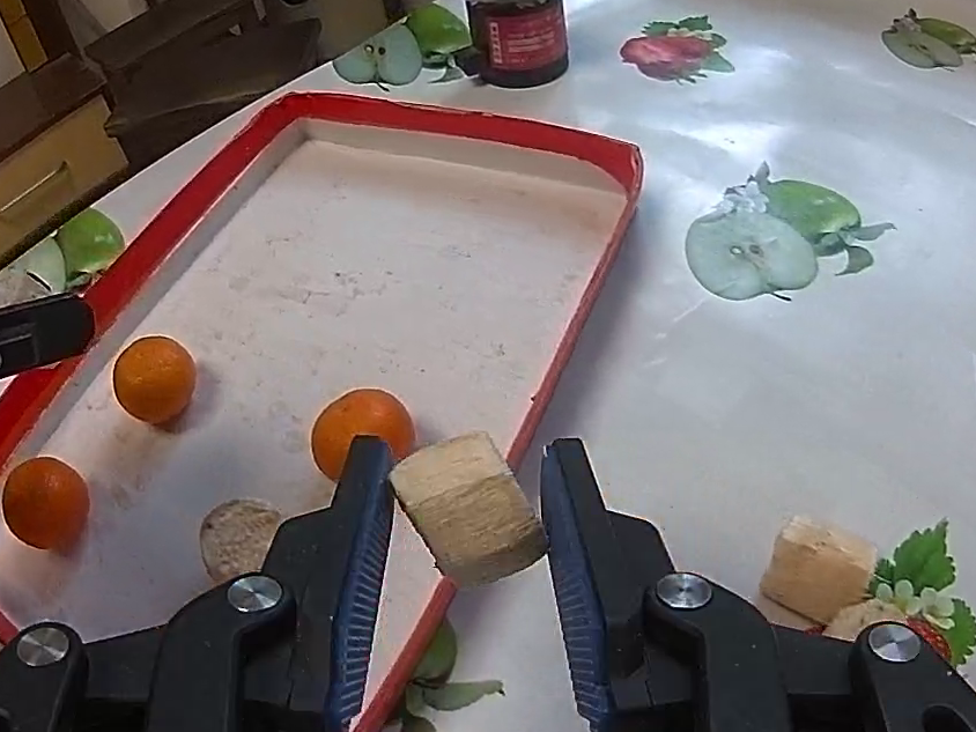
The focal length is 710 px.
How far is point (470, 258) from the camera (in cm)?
31.2
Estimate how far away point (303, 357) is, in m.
0.287
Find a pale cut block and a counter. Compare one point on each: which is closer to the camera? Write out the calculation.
Pale cut block: pixel (470, 509), depth ≈ 10.5 cm
Counter: pixel (907, 359), depth ≈ 23.8 cm
Depths: 10.5 < 23.8
Closer: pale cut block
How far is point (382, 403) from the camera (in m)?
0.233
